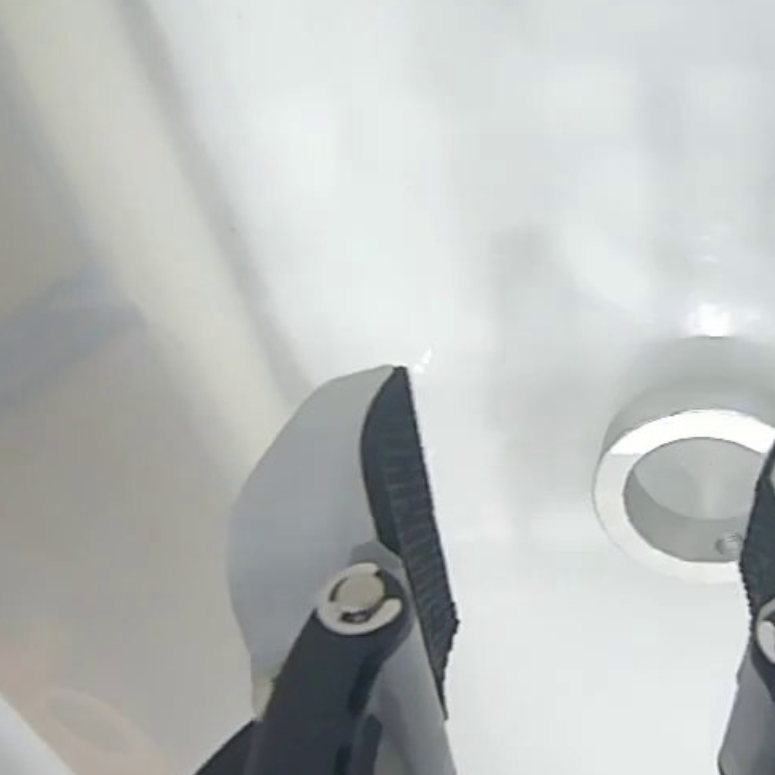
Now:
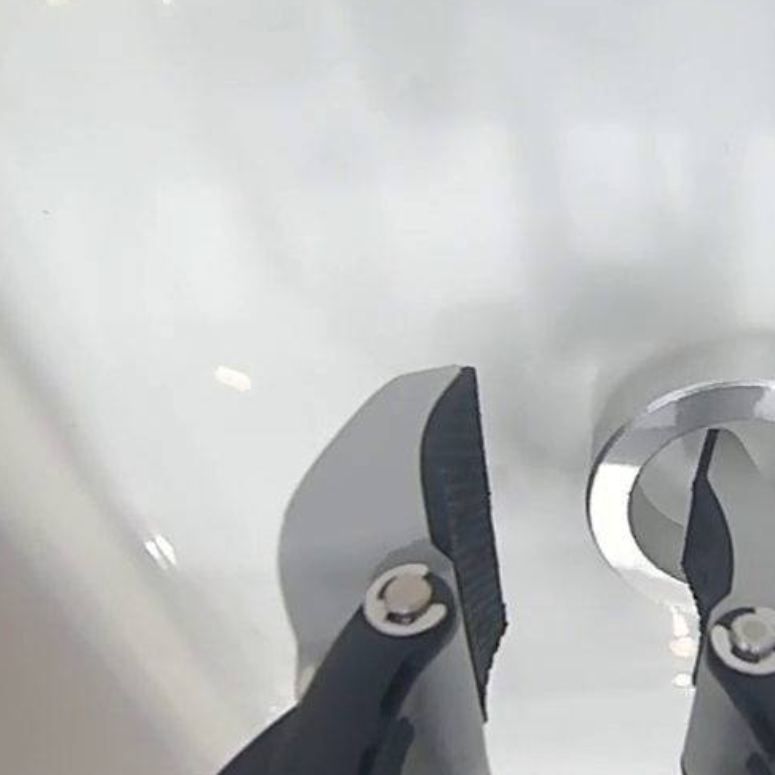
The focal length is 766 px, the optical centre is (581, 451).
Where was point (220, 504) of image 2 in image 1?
[349, 321]
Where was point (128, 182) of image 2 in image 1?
out of view
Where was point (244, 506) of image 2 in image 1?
[371, 323]
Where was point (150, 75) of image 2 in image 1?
out of view
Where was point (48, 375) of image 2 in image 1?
[212, 185]
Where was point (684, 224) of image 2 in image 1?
out of view
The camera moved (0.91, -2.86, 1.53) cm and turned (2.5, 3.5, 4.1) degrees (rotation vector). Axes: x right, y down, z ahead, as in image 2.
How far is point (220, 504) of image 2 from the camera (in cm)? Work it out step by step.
Match in image 1: (349, 321)
Lens distortion: small
Corrected for the turn = (349, 321) rotated by (-2.5, -3.5, -4.1) degrees = (291, 372)
Disparity in y = 372 - 504 = -132 px
Pixels from centre = 372 - 451 = -79 px
Depth = (focal length * move down - pixels from centre * move ahead) / disparity = (766 * (-2.86) - (-79) * 1.53) / (-132) = (-2190.76 - (-120.87)) / (-132) = -2069.89 / (-132) = 15.7 cm
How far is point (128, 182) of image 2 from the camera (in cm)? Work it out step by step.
Match in image 1: out of view, so can't triangulate
Depth by eye: about 11.8 cm
